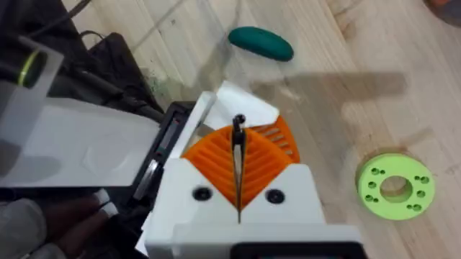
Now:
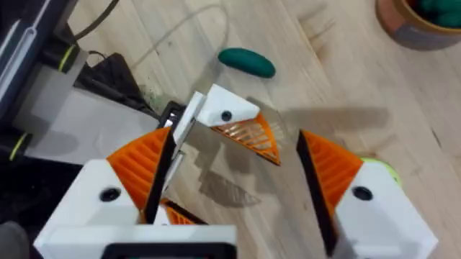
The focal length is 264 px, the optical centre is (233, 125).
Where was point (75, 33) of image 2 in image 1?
[69, 10]
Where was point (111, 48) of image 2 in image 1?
[109, 27]
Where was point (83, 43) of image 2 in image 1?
[77, 22]
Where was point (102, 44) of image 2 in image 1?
[99, 22]
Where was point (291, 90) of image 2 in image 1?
[311, 75]
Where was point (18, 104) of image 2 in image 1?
out of view
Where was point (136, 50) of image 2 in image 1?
[137, 29]
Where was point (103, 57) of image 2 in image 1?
[100, 38]
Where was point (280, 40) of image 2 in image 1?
[300, 17]
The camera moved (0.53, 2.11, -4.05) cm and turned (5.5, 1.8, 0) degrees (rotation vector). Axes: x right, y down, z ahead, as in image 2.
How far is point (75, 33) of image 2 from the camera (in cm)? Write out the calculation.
Same point in image 1: (69, 10)
Lens distortion: small
Corrected for the turn = (69, 10) rotated by (-5.5, -1.8, 0) degrees = (64, 37)
Parallax in x = 64 - 75 = -11 px
Pixels from centre = 64 - 233 = -169 px
Depth = (focal length · move right - pixels from centre · move ahead) / parallax = (264 · 0.53 - (-169) · (-4.05)) / (-11) = (139.92 - 684.45) / (-11) = -544.53 / (-11) = 49.5 cm
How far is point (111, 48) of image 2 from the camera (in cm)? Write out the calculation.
Same point in image 1: (109, 27)
Lens distortion: small
Corrected for the turn = (109, 27) rotated by (-5.5, -1.8, 0) degrees = (103, 54)
Parallax in x = 103 - 111 = -8 px, too small to triangulate
Estimated depth ≈ 47.4 cm
